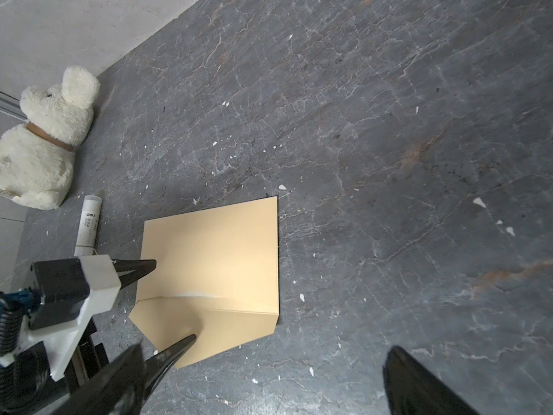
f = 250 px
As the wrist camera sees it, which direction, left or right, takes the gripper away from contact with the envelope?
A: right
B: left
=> A
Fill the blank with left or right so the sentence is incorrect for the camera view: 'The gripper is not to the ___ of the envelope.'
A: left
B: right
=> B
